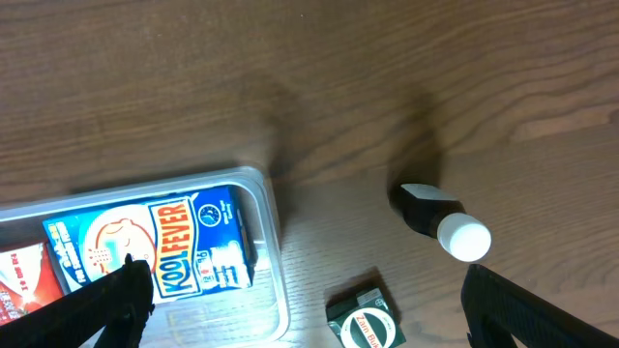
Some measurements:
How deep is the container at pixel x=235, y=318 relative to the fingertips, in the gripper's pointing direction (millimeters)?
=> Close to 173 millimeters.
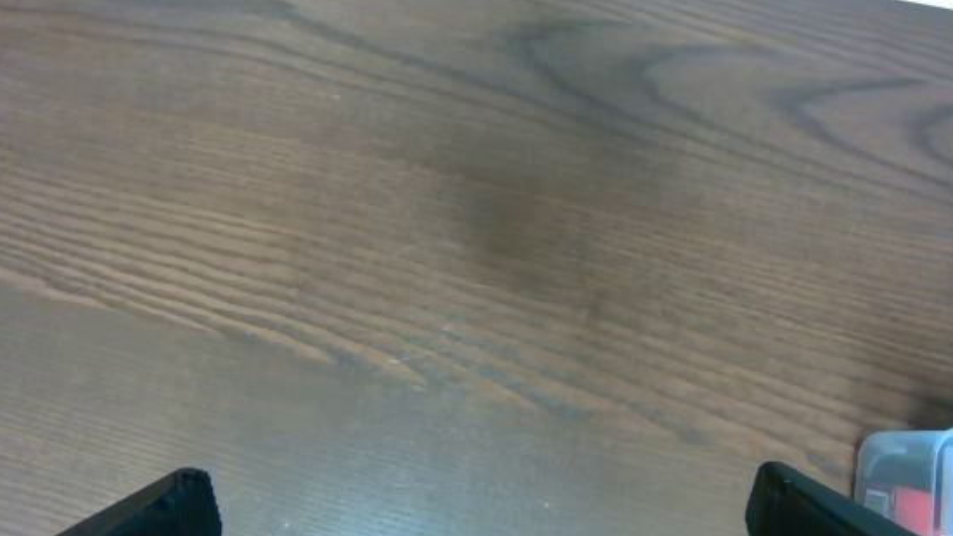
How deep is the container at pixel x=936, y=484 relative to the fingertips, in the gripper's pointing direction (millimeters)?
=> Close to 150 millimeters.
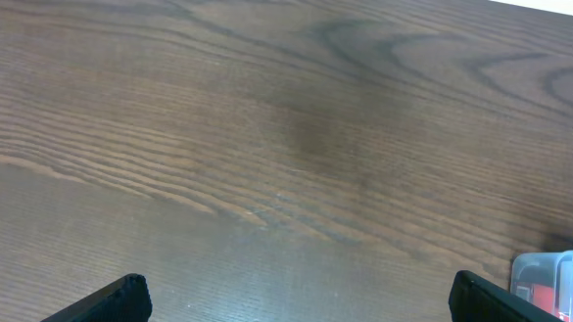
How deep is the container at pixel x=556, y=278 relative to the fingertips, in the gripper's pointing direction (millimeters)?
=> Close to 152 millimeters.
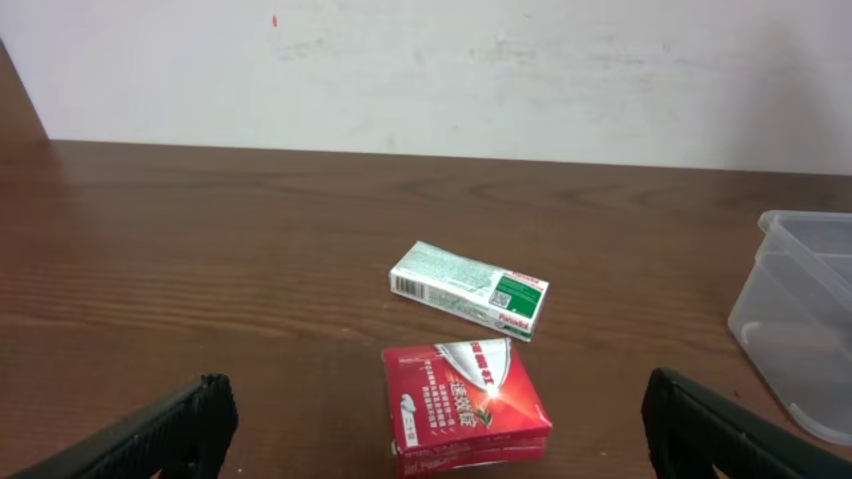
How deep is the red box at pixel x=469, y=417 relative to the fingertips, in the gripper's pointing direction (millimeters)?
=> Close to 96 millimeters.
